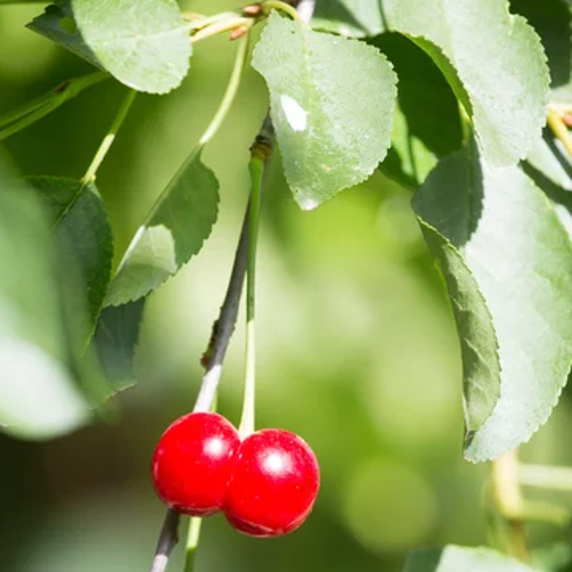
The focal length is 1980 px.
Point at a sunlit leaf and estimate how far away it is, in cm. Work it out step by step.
Location: (325, 107)
Endpoints: (303, 24), (346, 187)
Size in pixels = √((346 - 303)² + (187 - 24)²) = 169 px
True size ≈ 2.5 cm
Distance from the camera = focal length × true size / size in pixels = 1980 × 2.5 / 169 = 29.3 cm
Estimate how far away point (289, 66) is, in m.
0.302
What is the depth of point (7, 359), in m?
0.200
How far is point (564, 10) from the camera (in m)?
0.376
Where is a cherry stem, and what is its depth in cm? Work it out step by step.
Location: (252, 287)
Endpoints: (242, 437), (258, 141)
Size in pixels = √((258 - 242)² + (437 - 141)²) = 296 px
True size ≈ 5.1 cm
Distance from the camera = focal length × true size / size in pixels = 1980 × 5.1 / 296 = 34.1 cm
